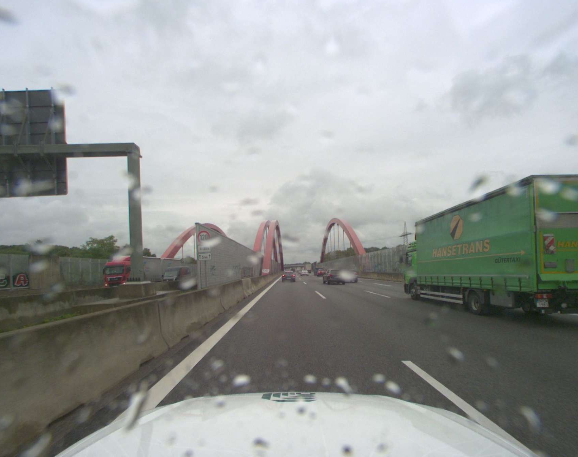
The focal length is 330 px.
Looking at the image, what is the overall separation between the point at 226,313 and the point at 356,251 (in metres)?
60.7

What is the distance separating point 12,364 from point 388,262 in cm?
4618

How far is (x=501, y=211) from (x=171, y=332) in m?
9.39

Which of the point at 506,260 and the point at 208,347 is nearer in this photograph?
the point at 208,347

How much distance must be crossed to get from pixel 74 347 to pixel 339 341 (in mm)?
4799

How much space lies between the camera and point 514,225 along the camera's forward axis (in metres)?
9.03

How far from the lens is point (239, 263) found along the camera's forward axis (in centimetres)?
3620

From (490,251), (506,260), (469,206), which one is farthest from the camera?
(469,206)

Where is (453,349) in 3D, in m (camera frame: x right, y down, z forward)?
(3.04, 2.22, 5.93)

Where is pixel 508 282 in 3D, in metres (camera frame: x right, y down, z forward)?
(6.00, 1.50, 9.01)

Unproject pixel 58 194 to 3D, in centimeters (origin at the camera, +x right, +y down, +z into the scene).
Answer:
(-1093, -155, 1568)

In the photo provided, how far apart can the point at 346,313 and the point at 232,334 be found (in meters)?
4.93

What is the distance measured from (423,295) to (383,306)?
3091 millimetres

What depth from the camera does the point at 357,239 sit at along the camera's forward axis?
72485mm

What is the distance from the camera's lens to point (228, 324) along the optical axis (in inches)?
358

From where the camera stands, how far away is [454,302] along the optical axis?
11.9 meters

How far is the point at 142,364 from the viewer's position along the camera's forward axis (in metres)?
5.14

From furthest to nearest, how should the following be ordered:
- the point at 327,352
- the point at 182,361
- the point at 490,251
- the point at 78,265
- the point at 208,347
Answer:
the point at 78,265 → the point at 490,251 → the point at 208,347 → the point at 327,352 → the point at 182,361

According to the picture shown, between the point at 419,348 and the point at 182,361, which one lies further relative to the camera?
the point at 419,348

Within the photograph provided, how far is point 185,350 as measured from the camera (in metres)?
6.09

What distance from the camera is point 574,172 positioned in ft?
24.7

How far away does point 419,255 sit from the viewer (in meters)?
15.5

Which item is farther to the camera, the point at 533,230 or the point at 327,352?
the point at 533,230
